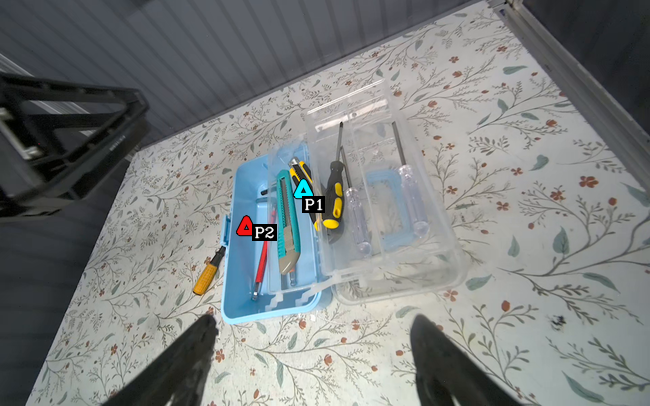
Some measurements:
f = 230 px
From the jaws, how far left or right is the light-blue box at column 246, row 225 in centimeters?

left 12.4 cm

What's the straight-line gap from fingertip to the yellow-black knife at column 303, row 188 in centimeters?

approximately 25.6 cm

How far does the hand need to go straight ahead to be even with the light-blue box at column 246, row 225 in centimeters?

approximately 30.8 cm

